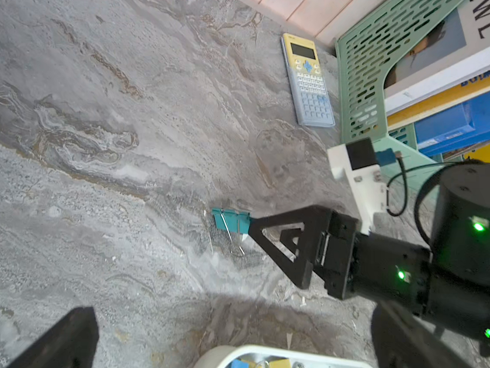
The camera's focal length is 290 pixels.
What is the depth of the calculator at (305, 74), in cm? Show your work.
Actual span ≈ 16.0 cm
Opposite edges: (297, 36), (317, 126)
Span in pixels = √((317 − 297)² + (126 − 36)²) = 92 px
Distance = focal length × actual span / span in pixels = 290 × 16.0 / 92 = 50.4 cm
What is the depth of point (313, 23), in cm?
59.5
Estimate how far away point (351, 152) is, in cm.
28.6
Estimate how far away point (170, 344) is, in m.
0.30
